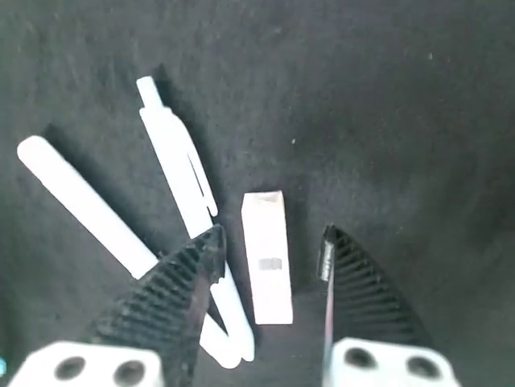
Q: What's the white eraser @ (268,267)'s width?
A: 1.6cm.
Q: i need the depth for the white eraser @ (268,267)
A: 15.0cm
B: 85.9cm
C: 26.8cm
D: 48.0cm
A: A
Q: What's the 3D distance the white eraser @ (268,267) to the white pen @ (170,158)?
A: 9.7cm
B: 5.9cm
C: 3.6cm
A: B
